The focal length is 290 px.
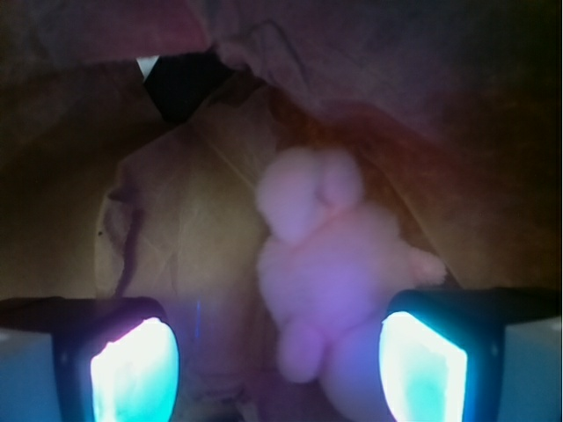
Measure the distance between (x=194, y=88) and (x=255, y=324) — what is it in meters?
0.073

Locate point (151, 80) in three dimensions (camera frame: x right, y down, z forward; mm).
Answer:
(-35, -40, 85)

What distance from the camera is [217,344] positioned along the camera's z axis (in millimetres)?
85

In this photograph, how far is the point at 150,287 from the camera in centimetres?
7.9

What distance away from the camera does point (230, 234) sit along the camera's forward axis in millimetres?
90

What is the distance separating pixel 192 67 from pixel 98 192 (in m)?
0.047

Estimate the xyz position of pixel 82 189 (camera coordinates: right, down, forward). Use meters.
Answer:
(-0.056, -0.008, 0.086)

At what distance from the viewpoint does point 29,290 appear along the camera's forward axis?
0.078 meters

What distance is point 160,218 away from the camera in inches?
3.24

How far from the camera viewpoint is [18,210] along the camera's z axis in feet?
0.264

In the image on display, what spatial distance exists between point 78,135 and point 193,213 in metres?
0.042

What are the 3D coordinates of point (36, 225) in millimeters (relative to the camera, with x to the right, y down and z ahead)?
(-68, 3, 81)

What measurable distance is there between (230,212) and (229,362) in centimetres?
4.5

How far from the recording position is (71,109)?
8.0 centimetres

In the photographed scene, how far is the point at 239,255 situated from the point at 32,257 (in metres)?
0.061

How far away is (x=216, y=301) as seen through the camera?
0.086 m

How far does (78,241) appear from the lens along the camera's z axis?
3.29 inches
